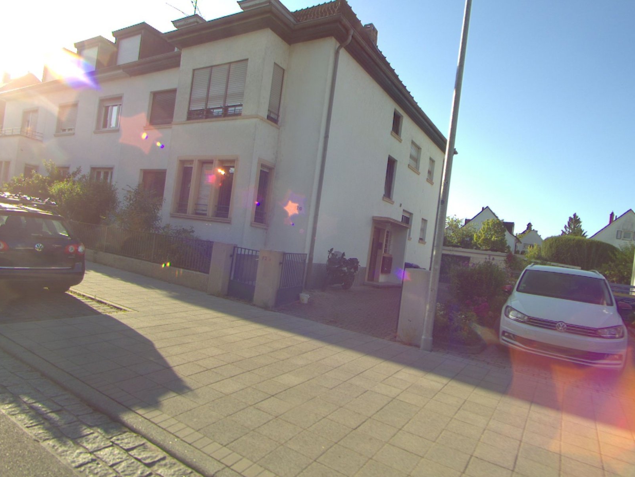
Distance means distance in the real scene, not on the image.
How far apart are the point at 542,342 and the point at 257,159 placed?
8.62 m

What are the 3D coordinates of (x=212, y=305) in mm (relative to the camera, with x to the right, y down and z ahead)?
(-2095, 1296, 7846)

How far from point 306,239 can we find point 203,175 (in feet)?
13.4

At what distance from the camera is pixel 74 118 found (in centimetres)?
1978

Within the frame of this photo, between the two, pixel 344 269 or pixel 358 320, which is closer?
pixel 358 320

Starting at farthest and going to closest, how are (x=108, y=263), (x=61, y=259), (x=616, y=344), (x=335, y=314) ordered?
1. (x=108, y=263)
2. (x=335, y=314)
3. (x=61, y=259)
4. (x=616, y=344)

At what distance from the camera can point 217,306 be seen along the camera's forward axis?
7.88m

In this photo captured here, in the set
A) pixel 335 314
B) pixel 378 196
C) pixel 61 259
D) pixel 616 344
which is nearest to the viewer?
pixel 616 344

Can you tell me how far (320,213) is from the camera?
467 inches

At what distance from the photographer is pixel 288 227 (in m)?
11.8

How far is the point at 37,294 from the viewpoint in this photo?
7.14m

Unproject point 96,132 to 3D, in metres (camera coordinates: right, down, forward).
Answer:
(-9.98, -4.60, 18.16)

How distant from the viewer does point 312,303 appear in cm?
938

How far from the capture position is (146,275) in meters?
10.4

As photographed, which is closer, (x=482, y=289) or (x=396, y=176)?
(x=482, y=289)

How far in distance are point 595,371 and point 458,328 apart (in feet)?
7.35

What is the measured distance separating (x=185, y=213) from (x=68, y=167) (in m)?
10.4

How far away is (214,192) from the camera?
12189mm

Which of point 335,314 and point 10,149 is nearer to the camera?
point 335,314

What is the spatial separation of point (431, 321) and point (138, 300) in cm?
539

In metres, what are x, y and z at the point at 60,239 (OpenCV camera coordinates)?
(-4.24, 0.02, 6.61)

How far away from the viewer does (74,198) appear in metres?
13.1

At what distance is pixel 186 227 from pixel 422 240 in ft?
39.0
